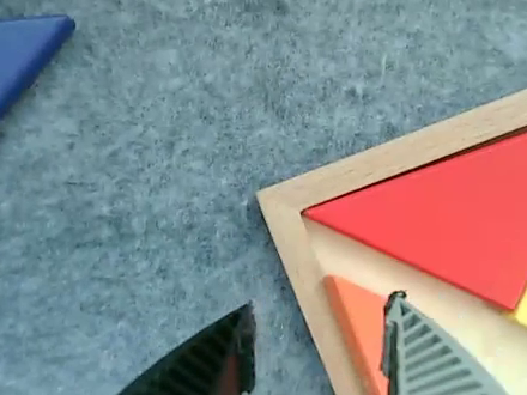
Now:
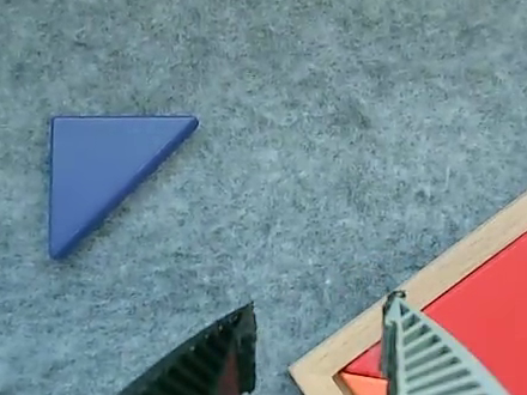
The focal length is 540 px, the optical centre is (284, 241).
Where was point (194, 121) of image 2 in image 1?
[69, 21]
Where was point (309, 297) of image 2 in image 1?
[226, 221]
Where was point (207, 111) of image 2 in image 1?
[87, 6]
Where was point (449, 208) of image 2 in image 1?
[386, 108]
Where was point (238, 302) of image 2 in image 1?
[145, 234]
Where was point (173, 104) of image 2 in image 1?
[44, 0]
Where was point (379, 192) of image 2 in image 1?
[301, 93]
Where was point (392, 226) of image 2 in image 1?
[318, 134]
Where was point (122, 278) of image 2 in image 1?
[9, 214]
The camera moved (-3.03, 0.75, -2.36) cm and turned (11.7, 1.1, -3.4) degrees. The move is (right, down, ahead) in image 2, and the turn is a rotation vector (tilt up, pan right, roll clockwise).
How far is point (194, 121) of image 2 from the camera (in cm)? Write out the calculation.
Same point in image 1: (69, 21)
Lens distortion: small
With the camera's turn undone = (69, 21) rotated by (-11.7, -1.1, 3.4) degrees = (80, 128)
Shift in x = 80 - 194 = -114 px
Pixels from centre = 80 - 284 = -204 px
Depth = (focal length * move right - pixels from centre * move ahead) / shift = (540 * (-3.03) - (-204) * (-2.36)) / (-114) = (-1636.2 - 481.44) / (-114) = -2117.64 / (-114) = 18.6 cm
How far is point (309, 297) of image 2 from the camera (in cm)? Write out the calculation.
Same point in image 1: (226, 221)
Lens distortion: small
With the camera's turn undone = (226, 221) rotated by (-11.7, -1.1, 3.4) degrees = (213, 328)
Shift in x = 213 - 309 = -96 px
Pixels from centre = 213 - 284 = -71 px
Depth = (focal length * move right - pixels from centre * move ahead) / shift = (540 * (-3.03) - (-71) * (-2.36)) / (-96) = (-1636.2 - 167.56) / (-96) = -1803.76 / (-96) = 18.8 cm
